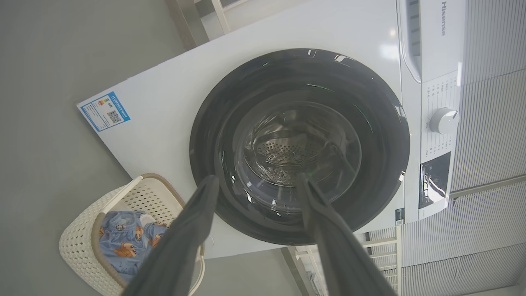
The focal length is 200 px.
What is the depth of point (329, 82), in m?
0.375
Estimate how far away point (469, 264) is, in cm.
200.0
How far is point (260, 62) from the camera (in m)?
0.359
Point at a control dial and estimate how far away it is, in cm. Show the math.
Pixel: (443, 120)
Edges: (431, 116), (457, 125)
Apparent size = √((457 − 431)² + (125 − 116)²) = 28 px
Real size ≈ 5.6 cm
Distance from the camera = focal length × real size ÷ apparent size = 200 × 5.6 ÷ 28 = 40.0 cm
